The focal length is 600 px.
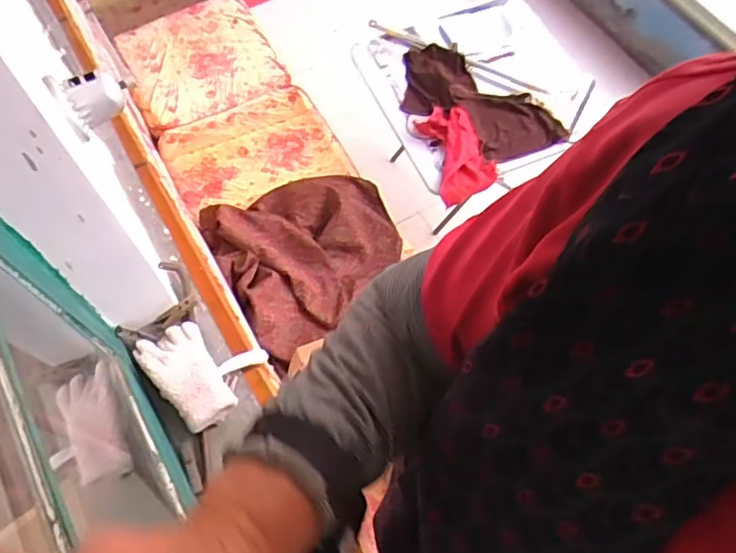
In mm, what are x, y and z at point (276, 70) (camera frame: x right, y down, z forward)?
(-298, -667, 1949)

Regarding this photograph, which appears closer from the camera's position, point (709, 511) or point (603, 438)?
point (709, 511)

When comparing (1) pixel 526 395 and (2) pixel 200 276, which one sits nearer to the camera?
(1) pixel 526 395

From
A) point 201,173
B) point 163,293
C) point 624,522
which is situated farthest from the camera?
point 201,173

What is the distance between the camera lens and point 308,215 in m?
1.662

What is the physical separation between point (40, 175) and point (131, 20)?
1.775 meters

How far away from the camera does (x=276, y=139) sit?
1.871 m

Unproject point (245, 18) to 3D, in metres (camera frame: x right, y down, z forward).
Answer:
(-0.413, -0.867, 2.027)

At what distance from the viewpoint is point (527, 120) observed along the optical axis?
169.0 cm

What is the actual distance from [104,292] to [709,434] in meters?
0.737

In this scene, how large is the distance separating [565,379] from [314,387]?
6.51 inches

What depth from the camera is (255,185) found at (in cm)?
178.2

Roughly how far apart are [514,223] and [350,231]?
4.457 ft

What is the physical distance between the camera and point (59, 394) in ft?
2.769

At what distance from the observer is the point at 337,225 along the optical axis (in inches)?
65.63

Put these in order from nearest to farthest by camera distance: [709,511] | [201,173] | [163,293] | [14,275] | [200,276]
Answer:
[709,511]
[14,275]
[163,293]
[200,276]
[201,173]

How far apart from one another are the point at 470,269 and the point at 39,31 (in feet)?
3.896

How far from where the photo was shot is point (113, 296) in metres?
0.803

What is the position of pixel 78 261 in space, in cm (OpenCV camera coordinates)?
(-34.4, -1.8, 71.6)

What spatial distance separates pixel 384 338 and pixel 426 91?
1449mm

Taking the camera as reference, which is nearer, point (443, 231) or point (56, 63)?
point (56, 63)

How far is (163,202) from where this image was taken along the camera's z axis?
1.144 metres

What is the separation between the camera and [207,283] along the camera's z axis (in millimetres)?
1095
